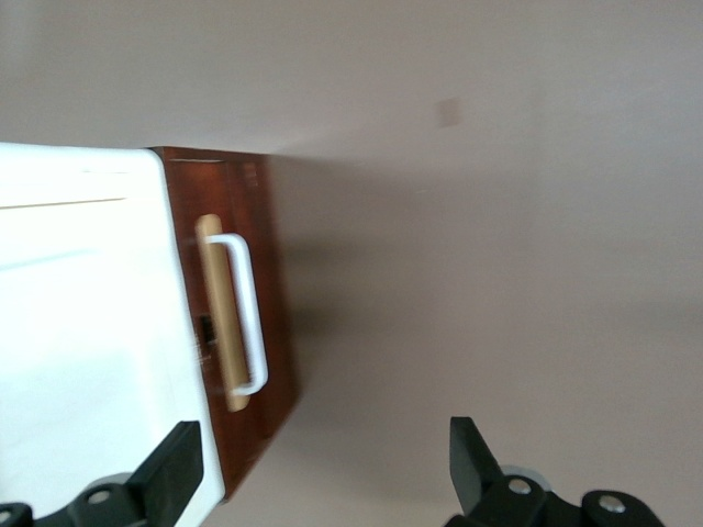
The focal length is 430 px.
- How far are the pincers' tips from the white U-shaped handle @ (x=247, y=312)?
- Approx. 29.1 cm.
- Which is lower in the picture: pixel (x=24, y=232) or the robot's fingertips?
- The robot's fingertips.
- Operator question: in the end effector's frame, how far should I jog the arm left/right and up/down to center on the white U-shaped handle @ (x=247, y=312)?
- 9.6 cm to the left / 3.7 cm down.
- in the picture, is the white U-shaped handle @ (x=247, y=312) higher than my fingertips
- Yes.
